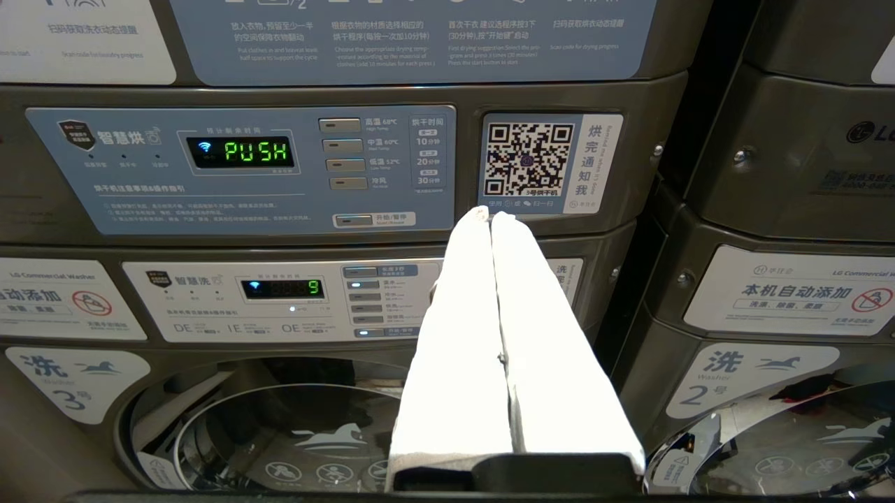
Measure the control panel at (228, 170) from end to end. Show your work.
True span ≈ 28.9 cm
Opposite edges: (62, 172), (453, 169)
Span in pixels = √((453 − 62)² + (172 − 169)²) = 391 px
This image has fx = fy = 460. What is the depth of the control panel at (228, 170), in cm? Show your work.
Distance = focal length × true span / span in pixels = 460 × 28.9 / 391 = 34.0 cm
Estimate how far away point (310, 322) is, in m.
0.44
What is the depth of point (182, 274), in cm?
40.1
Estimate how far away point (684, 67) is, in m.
0.32
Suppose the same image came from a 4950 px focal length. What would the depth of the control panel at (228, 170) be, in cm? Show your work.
Distance = focal length × true span / span in pixels = 4950 × 28.9 / 391 = 365.9 cm
